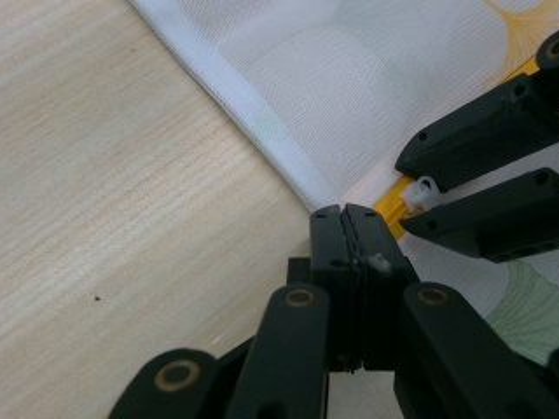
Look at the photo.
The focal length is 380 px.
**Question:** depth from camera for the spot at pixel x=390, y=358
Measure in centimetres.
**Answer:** ~6.9cm

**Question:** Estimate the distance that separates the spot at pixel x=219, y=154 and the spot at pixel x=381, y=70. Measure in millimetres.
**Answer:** ~60mm

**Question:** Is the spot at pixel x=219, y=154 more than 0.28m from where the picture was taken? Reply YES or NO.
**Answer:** NO

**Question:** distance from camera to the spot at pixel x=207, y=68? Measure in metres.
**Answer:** ~0.117m

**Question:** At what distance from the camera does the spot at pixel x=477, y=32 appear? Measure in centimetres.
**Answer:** ~12.8cm

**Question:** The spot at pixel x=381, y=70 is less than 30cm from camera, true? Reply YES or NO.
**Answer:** YES

